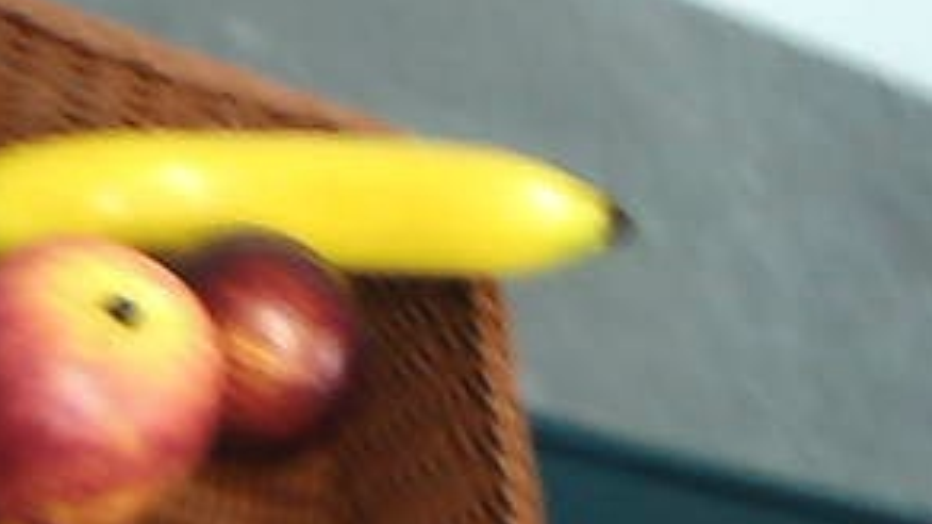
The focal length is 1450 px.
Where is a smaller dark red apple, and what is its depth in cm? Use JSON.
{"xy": [282, 308], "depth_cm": 37.3}
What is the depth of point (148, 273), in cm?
34.3
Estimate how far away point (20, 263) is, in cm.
33.4
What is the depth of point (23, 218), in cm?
37.8
